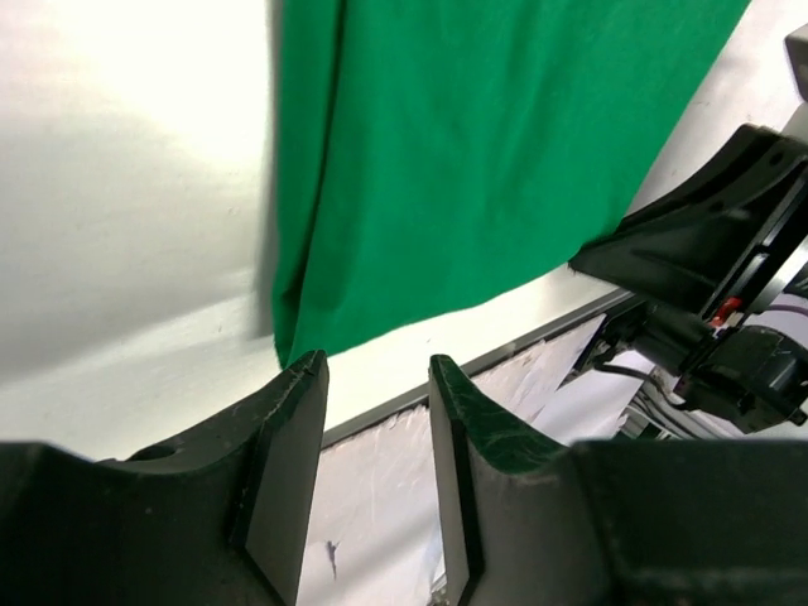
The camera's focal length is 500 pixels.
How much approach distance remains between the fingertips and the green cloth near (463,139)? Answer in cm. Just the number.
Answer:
7.1
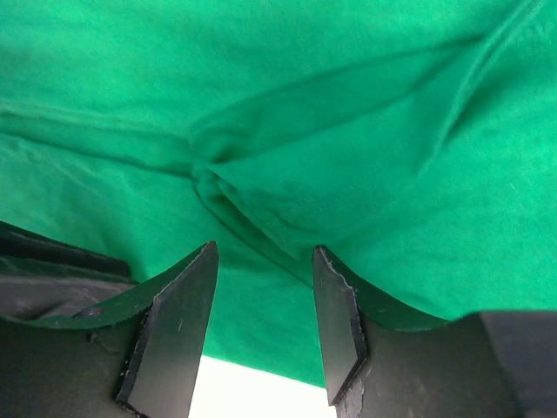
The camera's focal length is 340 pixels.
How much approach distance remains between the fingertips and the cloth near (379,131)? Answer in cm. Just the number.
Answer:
3.2
